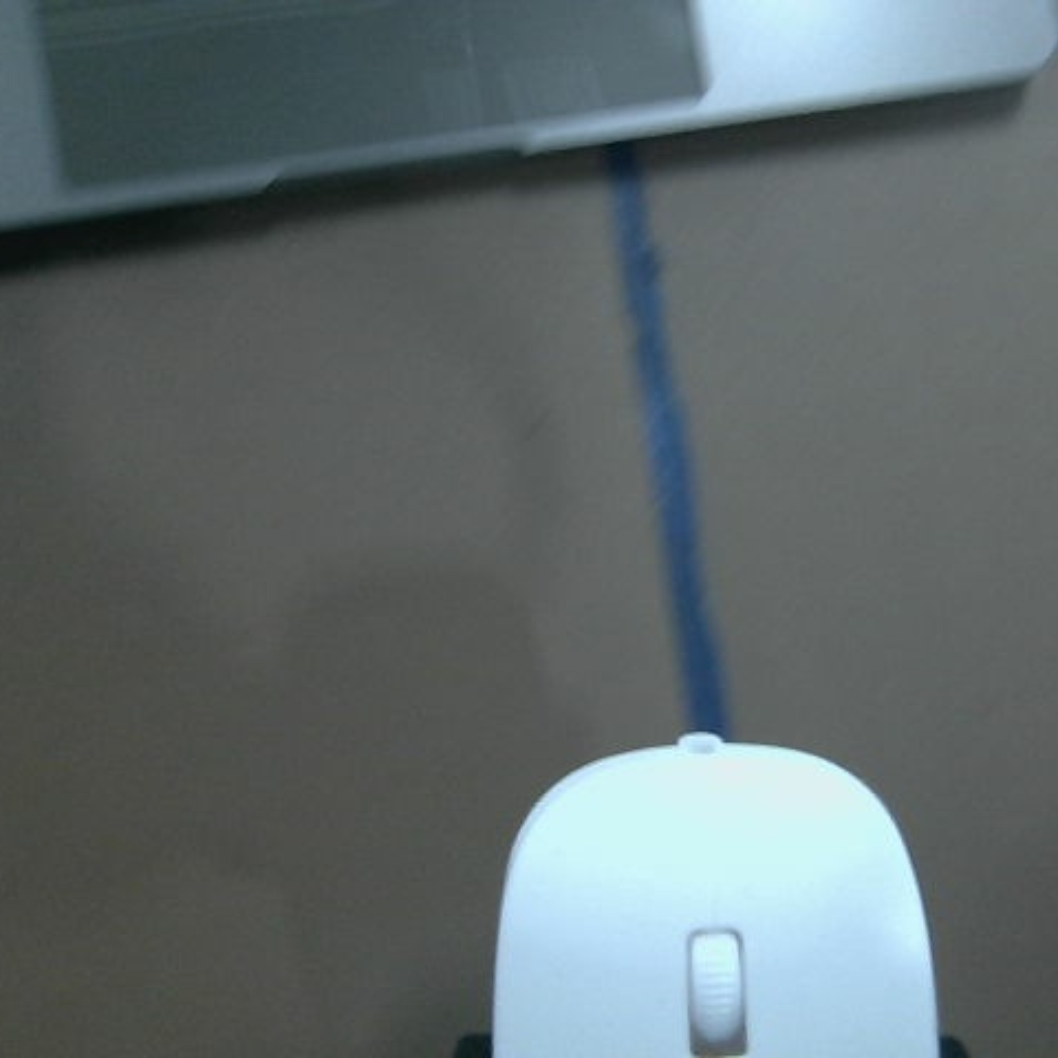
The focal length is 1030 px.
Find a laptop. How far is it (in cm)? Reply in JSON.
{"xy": [76, 109], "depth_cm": 21.7}
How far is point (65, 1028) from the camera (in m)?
0.215
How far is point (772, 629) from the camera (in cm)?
23.5
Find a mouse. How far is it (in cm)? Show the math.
Location: (713, 898)
Opposite edges: (503, 894), (920, 894)
Size in pixels = 920 - 503 = 417 px
Real size ≈ 5.4 cm
Depth = focal length × real size / size in pixels = 1030 × 5.4 / 417 = 13.3 cm
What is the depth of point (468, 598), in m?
0.227
